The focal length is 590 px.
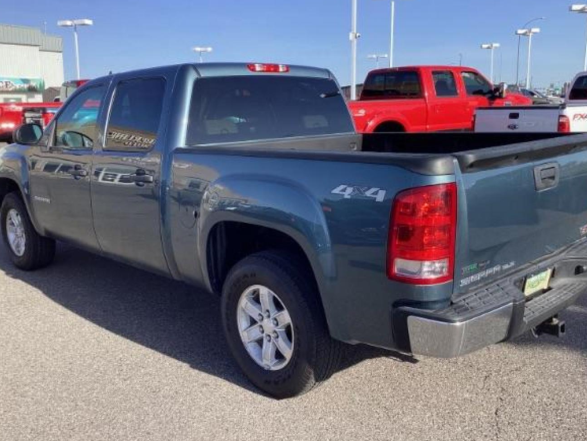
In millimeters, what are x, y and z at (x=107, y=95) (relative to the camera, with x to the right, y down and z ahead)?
(-1416, -950, 4499)

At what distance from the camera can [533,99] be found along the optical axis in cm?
2874

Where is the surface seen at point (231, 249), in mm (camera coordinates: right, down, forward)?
(-391, 180, 3722)

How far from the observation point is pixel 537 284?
319cm

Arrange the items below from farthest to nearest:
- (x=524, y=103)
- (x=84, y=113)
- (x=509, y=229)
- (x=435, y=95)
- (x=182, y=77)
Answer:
1. (x=524, y=103)
2. (x=435, y=95)
3. (x=84, y=113)
4. (x=182, y=77)
5. (x=509, y=229)

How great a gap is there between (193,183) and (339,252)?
120 centimetres

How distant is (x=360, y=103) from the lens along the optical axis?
10538mm

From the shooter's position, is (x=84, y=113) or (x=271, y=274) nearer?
(x=271, y=274)

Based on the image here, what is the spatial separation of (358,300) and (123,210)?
2079mm

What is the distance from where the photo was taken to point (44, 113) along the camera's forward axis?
14.0m

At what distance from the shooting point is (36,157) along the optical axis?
5.28 meters

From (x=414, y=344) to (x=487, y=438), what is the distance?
693mm

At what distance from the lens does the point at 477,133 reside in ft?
14.9

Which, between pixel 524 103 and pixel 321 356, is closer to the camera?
pixel 321 356

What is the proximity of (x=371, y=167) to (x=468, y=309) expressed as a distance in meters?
0.77

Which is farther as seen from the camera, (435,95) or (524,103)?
(524,103)

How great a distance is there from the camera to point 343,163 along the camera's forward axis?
2.78 m

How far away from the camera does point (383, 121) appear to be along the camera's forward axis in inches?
420

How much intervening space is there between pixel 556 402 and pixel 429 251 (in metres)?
1.33

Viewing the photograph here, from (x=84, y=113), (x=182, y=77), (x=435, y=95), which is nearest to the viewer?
(x=182, y=77)

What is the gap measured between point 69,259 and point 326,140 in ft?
10.9

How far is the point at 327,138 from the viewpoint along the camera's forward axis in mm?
4676

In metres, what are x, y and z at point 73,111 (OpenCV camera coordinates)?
(-1.85, -0.91, 4.97)
